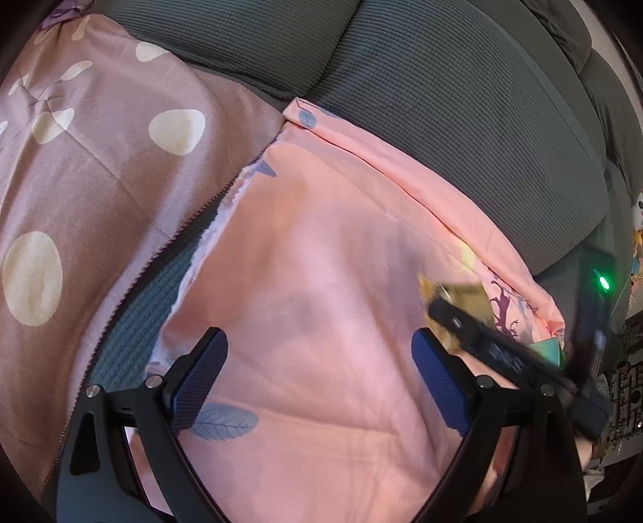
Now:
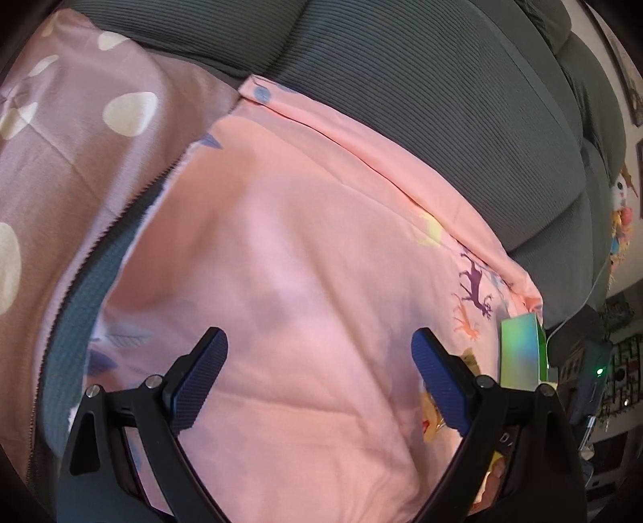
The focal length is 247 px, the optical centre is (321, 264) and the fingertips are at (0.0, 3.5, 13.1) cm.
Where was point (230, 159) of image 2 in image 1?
[283, 187]
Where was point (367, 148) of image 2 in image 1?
[408, 177]
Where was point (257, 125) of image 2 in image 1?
[307, 152]
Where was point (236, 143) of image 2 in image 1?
[288, 170]
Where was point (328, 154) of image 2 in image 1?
[372, 183]
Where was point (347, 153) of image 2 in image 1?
[389, 182]
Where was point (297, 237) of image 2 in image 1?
[345, 266]
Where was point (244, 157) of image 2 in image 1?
[296, 185]
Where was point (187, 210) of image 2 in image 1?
[245, 238]
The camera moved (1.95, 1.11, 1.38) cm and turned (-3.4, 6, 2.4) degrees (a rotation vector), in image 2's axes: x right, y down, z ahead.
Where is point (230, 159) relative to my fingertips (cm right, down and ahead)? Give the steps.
Same point in image 1: (283, 187)
Lens distortion: too large to triangulate
Estimated depth ~ 19.0 cm
Right of the camera ~ -7.9 cm
Down from the camera ~ -9.0 cm
Offset = (right, down, depth) - fingertips = (-7.9, -9.0, 19.0) - (0.0, 3.5, 13.1) = (-7.9, -12.5, 5.9) cm
Between the fingers? no
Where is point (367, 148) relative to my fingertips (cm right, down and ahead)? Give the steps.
Same point in image 1: (408, 177)
Lens distortion: too large to triangulate
Estimated depth ~ 30.4 cm
Right of the camera ~ 6.1 cm
Down from the camera ~ -15.6 cm
Offset = (right, down, depth) - fingertips = (6.1, -15.6, 30.4) - (0.0, 3.5, 13.1) = (6.1, -19.1, 17.3) cm
Between the fingers? no
